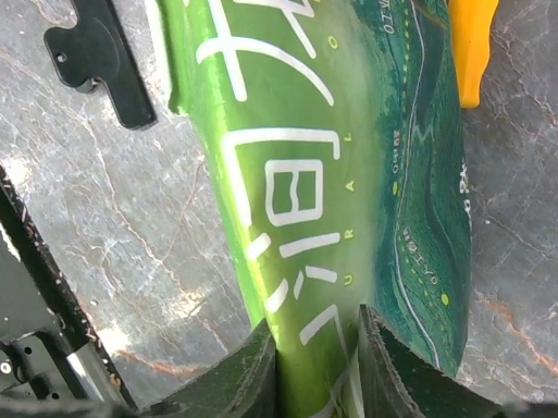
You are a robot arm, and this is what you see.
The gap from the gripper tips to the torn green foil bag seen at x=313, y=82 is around 7 centimetres.
